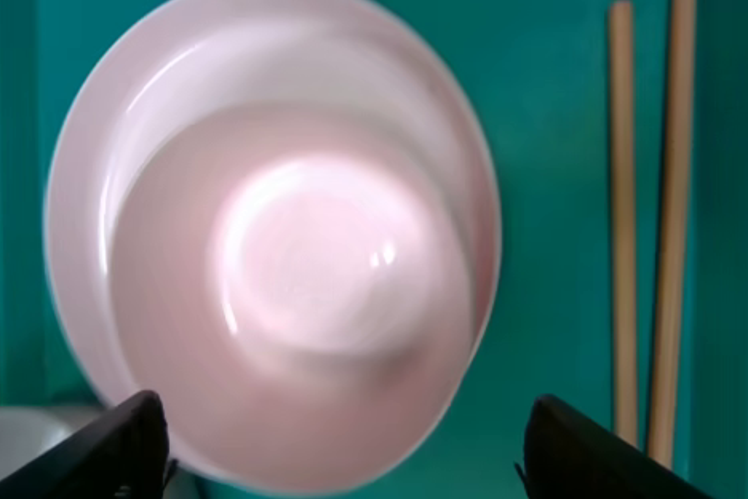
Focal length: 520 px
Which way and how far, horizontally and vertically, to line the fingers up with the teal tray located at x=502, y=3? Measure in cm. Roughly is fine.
right by 6cm; up by 7cm
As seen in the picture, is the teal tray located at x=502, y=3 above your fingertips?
yes
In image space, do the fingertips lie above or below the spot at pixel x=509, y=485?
above
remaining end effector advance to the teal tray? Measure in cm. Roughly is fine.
13cm
